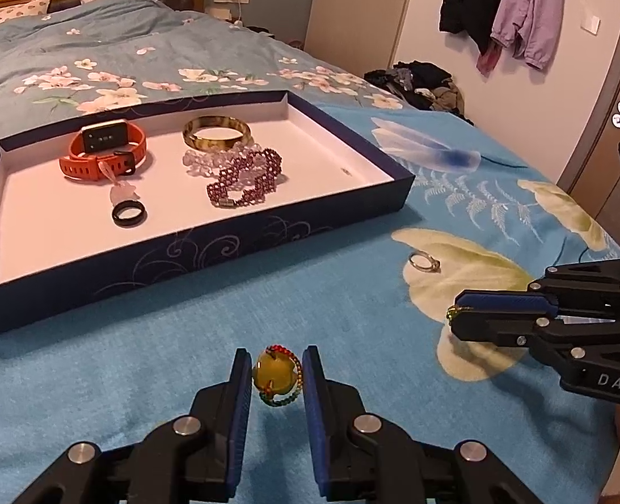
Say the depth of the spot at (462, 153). 38.9 centimetres
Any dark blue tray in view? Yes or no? Yes
